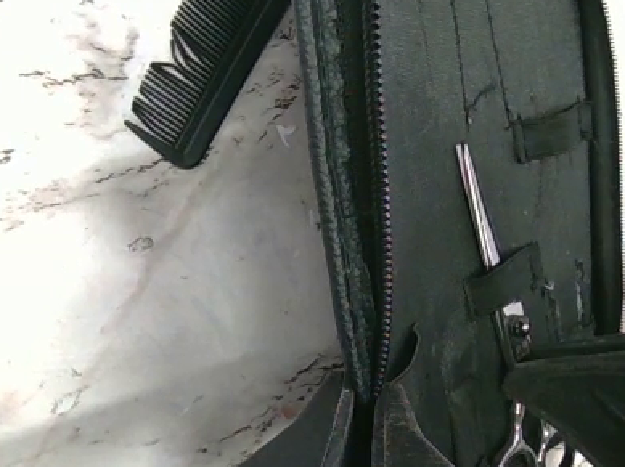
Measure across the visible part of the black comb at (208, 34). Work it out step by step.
Physical size ≈ 2.3 cm
Opposite edges: (173, 16), (256, 59)
Apparent size = √((256 − 173)² + (59 − 16)²) = 93 px
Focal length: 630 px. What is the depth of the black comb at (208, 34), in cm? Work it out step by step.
Depth = focal length × physical size ÷ apparent size = 630 × 2.3 ÷ 93 = 15.6 cm
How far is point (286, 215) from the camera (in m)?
0.186
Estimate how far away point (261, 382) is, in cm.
18.9
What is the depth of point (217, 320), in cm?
17.7
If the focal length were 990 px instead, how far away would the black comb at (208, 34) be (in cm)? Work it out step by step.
Depth = focal length × physical size ÷ apparent size = 990 × 2.3 ÷ 93 = 24.5 cm
